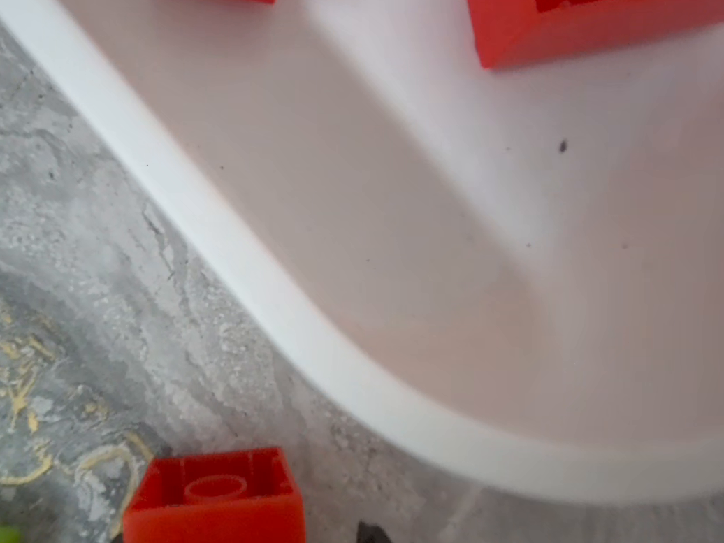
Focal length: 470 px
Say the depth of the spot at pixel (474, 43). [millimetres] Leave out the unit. 128
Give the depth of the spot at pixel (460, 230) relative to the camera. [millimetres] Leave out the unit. 123
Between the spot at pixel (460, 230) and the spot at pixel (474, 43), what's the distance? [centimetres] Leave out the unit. 4.4
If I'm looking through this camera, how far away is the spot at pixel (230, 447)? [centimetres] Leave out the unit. 10.7
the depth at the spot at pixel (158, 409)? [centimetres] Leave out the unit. 10.3
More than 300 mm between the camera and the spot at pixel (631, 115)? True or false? false
